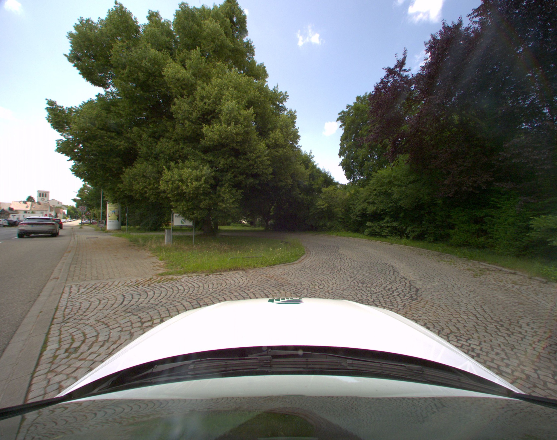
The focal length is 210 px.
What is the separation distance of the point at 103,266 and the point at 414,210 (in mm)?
15424

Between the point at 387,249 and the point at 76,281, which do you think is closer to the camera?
the point at 76,281

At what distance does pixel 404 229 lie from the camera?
1460cm

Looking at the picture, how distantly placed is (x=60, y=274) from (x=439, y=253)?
1360 centimetres

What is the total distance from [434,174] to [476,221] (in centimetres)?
338

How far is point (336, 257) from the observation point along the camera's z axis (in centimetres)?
844

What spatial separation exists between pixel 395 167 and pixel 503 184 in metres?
6.35

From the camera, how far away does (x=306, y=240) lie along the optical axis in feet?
48.5

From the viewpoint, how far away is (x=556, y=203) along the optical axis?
6734 millimetres

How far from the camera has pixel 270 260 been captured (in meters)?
7.41

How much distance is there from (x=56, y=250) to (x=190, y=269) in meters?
7.84

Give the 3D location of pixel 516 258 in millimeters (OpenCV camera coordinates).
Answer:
(8058, 1348, 7162)

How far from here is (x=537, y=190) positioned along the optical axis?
23.9ft

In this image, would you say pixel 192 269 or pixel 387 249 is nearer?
pixel 192 269

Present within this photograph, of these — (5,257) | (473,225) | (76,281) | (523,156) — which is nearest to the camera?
(76,281)

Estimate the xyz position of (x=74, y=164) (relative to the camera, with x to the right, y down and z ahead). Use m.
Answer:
(-11.19, -2.88, 11.21)

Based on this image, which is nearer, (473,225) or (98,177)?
(473,225)

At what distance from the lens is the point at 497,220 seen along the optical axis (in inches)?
322

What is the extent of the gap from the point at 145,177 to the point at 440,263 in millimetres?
12980

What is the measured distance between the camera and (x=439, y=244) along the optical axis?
11.4 meters

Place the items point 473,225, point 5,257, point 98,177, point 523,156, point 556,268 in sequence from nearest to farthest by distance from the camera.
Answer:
point 556,268
point 523,156
point 5,257
point 473,225
point 98,177

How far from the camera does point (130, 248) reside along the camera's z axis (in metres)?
9.37

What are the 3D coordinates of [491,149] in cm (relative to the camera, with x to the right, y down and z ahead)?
(856, -278, 853)
